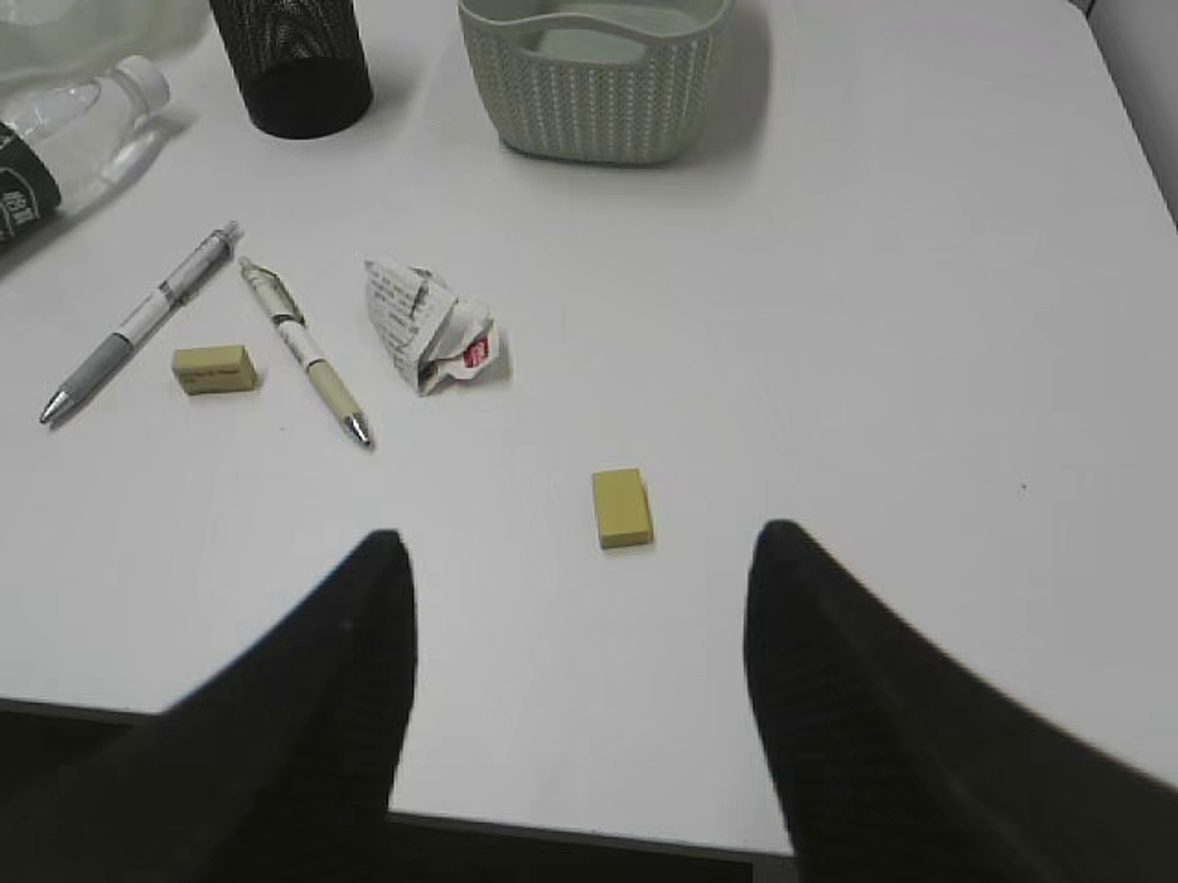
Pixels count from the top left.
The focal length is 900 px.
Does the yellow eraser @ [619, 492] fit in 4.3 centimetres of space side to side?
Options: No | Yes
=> Yes
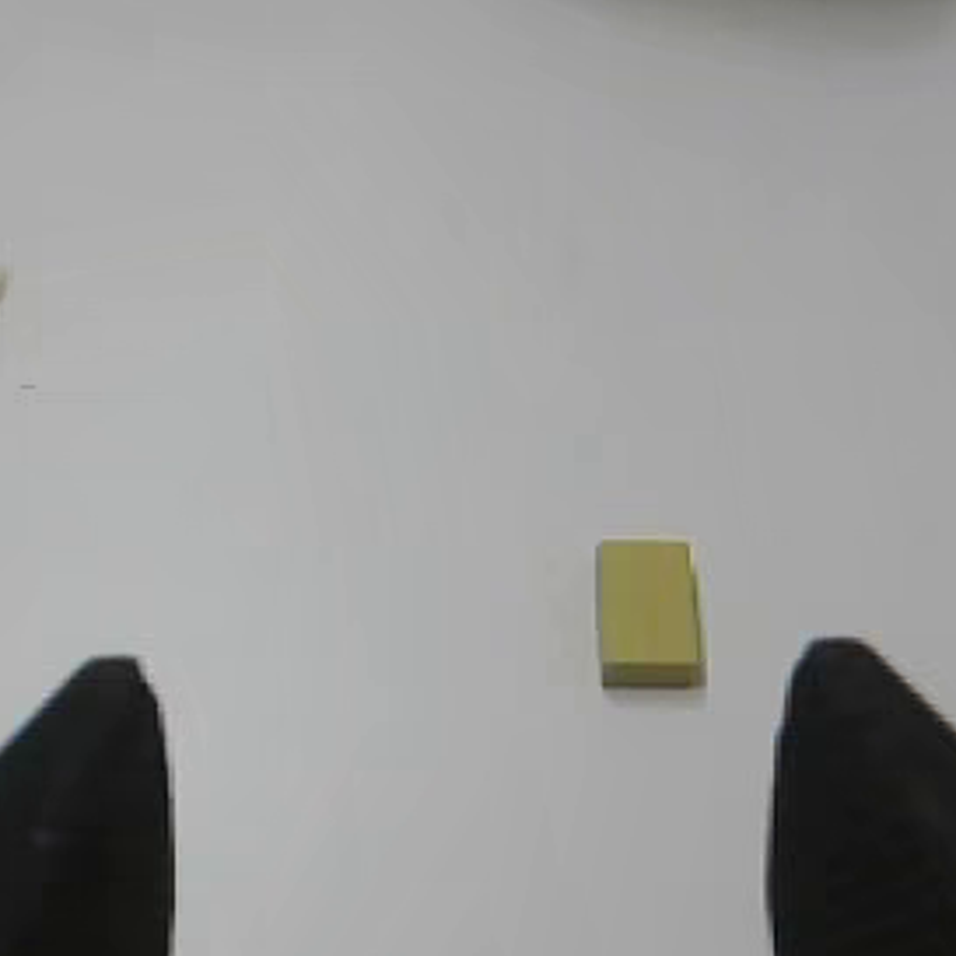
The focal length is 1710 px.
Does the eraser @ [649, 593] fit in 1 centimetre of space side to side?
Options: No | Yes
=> No
